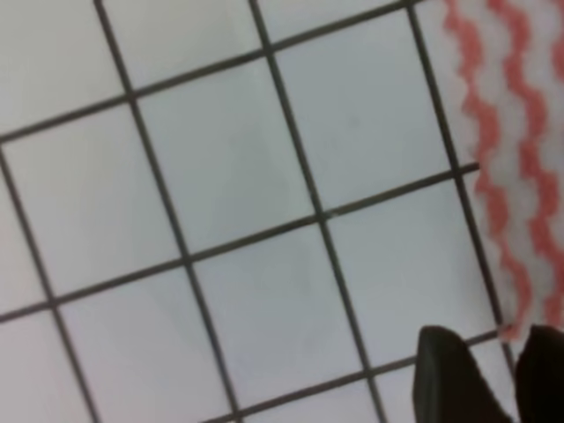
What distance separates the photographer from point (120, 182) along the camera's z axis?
15.3 centimetres

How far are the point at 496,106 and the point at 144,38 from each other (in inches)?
3.84

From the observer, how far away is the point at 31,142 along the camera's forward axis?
15.1 centimetres

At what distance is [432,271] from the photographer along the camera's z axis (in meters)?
0.155

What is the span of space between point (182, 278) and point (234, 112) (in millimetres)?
51

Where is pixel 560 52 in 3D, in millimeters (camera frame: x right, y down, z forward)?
(79, -48, 148)

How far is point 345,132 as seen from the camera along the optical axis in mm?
147

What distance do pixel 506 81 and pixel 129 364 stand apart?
0.135 metres

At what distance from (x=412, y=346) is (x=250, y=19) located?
0.105 metres

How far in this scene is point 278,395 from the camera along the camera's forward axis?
163mm

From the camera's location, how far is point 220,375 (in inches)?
6.38

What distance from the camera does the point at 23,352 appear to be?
0.527 feet

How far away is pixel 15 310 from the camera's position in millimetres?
159

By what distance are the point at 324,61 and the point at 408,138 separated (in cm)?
3.1

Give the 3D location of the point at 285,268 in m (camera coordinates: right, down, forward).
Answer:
(0.004, 0.012, 0.157)

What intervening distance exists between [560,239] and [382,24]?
7.9 cm

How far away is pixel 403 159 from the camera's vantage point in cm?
15.0

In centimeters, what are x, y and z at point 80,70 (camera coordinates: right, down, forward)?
(-5.1, -4.2, 14.4)
